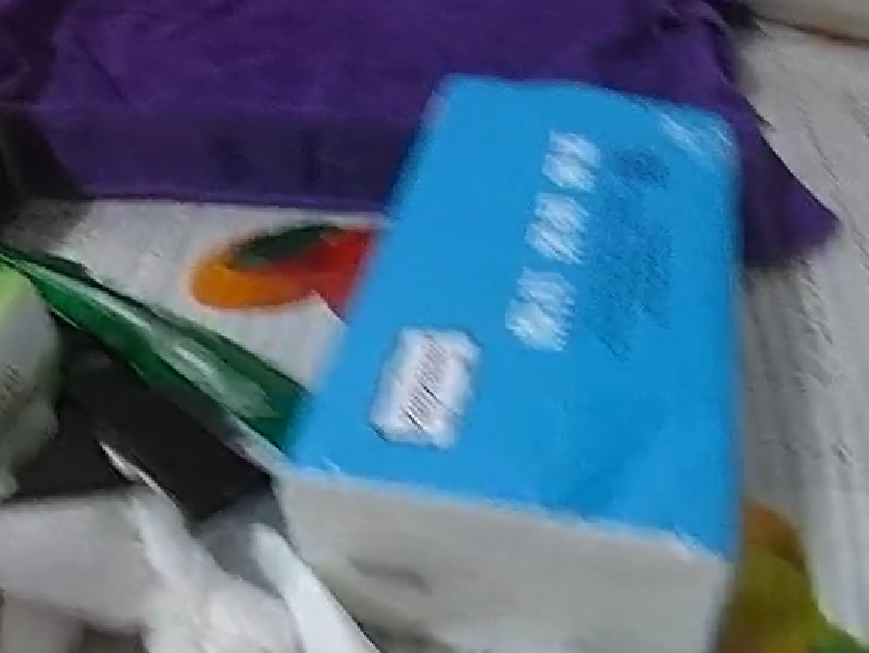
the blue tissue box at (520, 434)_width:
8.2 cm
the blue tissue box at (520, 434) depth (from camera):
16.9 cm
